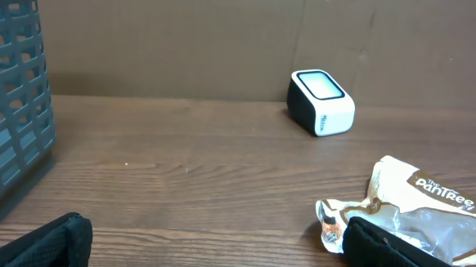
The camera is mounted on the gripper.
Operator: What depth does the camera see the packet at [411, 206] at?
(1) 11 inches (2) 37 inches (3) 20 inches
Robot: (1)
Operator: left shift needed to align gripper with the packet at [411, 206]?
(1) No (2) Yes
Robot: (1)
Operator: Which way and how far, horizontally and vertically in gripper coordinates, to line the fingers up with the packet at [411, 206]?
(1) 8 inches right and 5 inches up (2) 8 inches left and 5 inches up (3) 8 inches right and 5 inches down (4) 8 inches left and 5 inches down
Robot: (3)
